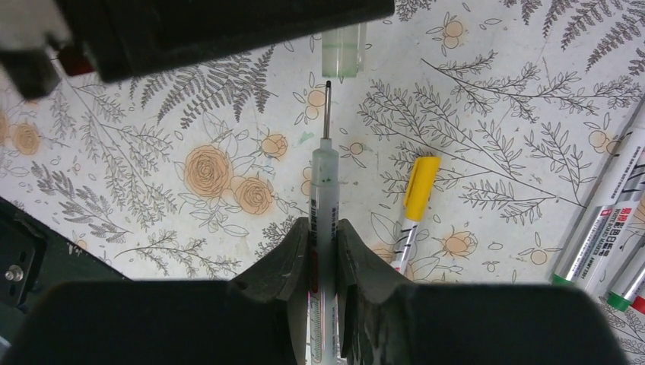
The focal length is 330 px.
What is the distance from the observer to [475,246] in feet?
0.686

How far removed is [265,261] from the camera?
94 millimetres

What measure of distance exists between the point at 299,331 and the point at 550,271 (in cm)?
18.7

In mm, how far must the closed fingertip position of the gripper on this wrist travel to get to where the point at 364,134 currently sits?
90

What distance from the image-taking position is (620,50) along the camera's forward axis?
183 millimetres

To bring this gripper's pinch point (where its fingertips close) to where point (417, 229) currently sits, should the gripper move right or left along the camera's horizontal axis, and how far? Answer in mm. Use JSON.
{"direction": "right", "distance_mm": 59}

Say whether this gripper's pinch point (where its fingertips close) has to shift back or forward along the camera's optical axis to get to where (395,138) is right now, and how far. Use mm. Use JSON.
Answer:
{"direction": "forward", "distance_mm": 64}

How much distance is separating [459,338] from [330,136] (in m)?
0.198

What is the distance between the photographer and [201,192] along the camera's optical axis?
248 mm

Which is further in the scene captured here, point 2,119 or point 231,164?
point 2,119

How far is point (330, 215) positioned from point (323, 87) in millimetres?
124

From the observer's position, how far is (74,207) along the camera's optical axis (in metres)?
0.275

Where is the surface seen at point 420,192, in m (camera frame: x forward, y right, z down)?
(0.203, 0.058, 0.004)

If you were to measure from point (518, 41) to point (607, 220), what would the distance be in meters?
0.115

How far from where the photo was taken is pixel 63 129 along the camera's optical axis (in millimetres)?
270

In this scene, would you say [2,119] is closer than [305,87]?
No

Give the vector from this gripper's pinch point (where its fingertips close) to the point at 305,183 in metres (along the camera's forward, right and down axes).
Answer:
(0.080, -0.013, -0.020)

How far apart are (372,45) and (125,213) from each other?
230 mm

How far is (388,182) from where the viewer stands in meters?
0.217

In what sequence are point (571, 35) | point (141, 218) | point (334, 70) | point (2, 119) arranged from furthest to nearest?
point (2, 119) > point (141, 218) > point (571, 35) > point (334, 70)

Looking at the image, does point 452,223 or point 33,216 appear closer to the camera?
point 452,223

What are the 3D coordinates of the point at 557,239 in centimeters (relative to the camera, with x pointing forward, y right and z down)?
(19.9, 14.2, 3.2)

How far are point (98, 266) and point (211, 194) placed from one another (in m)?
0.126

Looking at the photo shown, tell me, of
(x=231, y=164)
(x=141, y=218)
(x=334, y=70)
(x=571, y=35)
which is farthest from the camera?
(x=141, y=218)

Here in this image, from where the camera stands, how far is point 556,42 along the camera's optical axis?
0.189m

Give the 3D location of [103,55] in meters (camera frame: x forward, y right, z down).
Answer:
(0.050, -0.034, -0.020)

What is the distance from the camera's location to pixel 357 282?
3.05 inches
